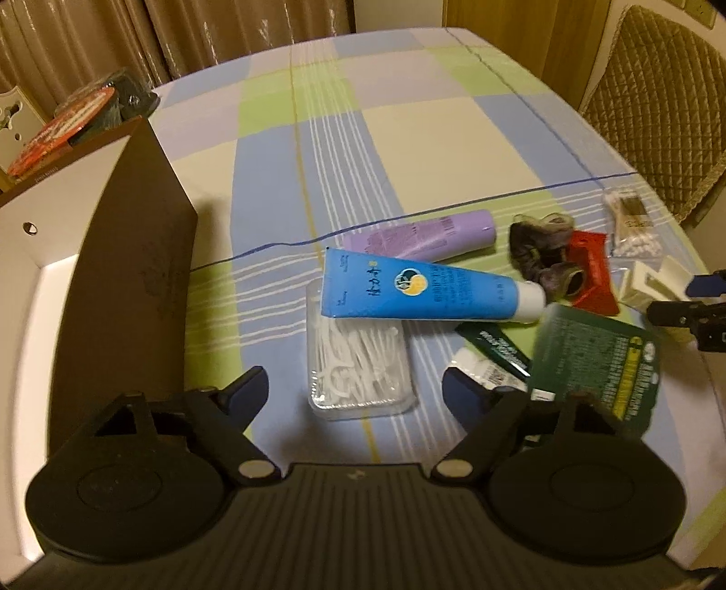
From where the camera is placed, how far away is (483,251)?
0.243 meters

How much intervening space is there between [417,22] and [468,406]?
2.822 ft

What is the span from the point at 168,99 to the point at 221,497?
1.922 feet

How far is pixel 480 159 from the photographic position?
0.296 m

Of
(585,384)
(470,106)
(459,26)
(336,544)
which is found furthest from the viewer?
(459,26)

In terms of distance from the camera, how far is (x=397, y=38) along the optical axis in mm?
470

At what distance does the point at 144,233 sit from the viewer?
18.4cm

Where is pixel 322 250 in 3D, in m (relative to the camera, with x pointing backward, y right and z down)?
(-0.252, -0.025, -0.029)

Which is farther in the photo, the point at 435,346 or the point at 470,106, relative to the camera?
the point at 470,106

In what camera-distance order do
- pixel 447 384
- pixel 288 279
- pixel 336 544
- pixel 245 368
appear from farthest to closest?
pixel 288 279 → pixel 245 368 → pixel 447 384 → pixel 336 544

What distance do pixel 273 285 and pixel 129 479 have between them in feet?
0.643

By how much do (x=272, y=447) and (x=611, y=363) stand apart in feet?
0.700

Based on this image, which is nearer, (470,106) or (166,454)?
(166,454)

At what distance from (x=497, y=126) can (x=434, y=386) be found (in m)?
0.296

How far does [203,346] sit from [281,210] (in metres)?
0.129

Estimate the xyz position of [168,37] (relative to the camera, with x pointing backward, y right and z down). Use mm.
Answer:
(-916, -754, -1012)

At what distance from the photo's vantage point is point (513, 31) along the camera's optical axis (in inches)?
21.21

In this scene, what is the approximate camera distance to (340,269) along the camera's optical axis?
0.190 metres

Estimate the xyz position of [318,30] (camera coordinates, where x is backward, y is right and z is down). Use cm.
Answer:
(-110.6, -15.9, -108.4)

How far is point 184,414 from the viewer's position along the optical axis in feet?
0.270

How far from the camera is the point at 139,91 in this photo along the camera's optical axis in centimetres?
37.5

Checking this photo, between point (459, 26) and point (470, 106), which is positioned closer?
point (470, 106)

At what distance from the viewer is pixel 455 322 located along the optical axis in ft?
0.707
